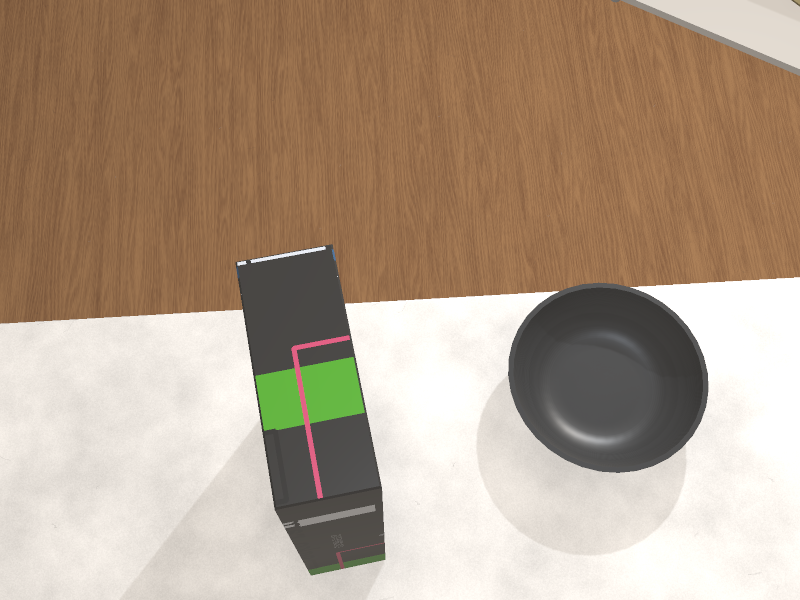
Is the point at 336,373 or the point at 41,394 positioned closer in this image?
the point at 336,373

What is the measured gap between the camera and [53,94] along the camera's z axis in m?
1.64

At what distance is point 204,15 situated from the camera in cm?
170.5

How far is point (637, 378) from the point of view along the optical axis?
57.2 cm

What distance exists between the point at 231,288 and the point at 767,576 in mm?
1084

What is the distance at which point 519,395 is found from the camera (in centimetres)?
55.0

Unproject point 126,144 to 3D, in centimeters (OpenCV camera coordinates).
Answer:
(-44.0, -25.0, 160.3)

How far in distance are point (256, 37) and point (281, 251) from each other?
0.41m

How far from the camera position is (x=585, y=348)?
57.9cm

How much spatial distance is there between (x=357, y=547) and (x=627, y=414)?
0.588ft

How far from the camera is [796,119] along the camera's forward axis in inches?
64.13

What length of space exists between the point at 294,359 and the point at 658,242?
4.049 ft

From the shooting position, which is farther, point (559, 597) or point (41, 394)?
point (41, 394)

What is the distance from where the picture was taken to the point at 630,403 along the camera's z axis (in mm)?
566

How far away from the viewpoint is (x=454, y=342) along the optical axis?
1.918 ft

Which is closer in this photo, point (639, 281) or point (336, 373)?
point (336, 373)

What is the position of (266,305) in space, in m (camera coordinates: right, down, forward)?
(-0.054, 0.002, 0.401)
